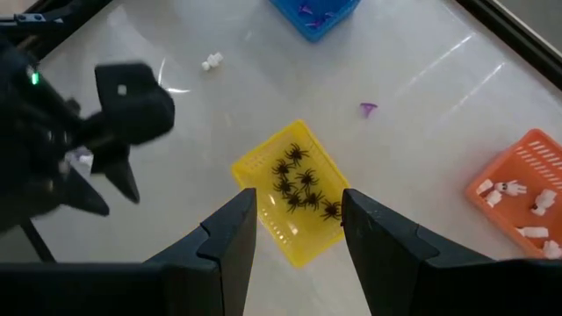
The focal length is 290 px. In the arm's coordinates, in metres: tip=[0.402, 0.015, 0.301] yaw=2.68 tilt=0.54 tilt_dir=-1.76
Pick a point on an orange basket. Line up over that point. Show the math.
Orange basket: at (527, 149)
Where the gripper would land: (321, 203)
Gap right in the image ~ 0.264 m
Gap up in the image ~ 0.068 m
Image right, in the arm's axes = (cos(yaw), sin(yaw)) = (cos(2.68), sin(2.68)) = (-0.895, 0.445)
Image up, in the arm's axes = (-sin(yaw), cos(yaw)) = (-0.445, -0.895)
Move = gap right * image right + gap up * image up = 0.264 * (-0.895, 0.445) + 0.068 * (-0.445, -0.895) = (-0.267, 0.057) m
Target = tip + move = (0.402, 0.015) + (-0.267, 0.057) = (0.135, 0.072) m
Length of the move = sqrt((-0.267)**2 + 0.057**2) = 0.273 m
Lined up to begin with (within 0.02 m)? 0.273 >= 0.02, so no
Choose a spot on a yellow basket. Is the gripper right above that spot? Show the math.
Yellow basket: at (294, 188)
Where the gripper would land: (321, 203)
Gap right in the image ~ -0.038 m
Gap up in the image ~ 0.022 m
Image right, in the arm's axes = (cos(yaw), sin(yaw)) = (cos(2.68), sin(2.68)) = (-0.895, 0.445)
Image up, in the arm's axes = (-sin(yaw), cos(yaw)) = (-0.445, -0.895)
Move = gap right * image right + gap up * image up = -0.038 * (-0.895, 0.445) + 0.022 * (-0.445, -0.895) = (0.024, -0.037) m
Target = tip + move = (0.402, 0.015) + (0.024, -0.037) = (0.426, -0.022) m
Length of the move = sqrt(0.024**2 + (-0.037)**2) = 0.044 m
Lined up (within 0.02 m)? 0.044 >= 0.02, so no
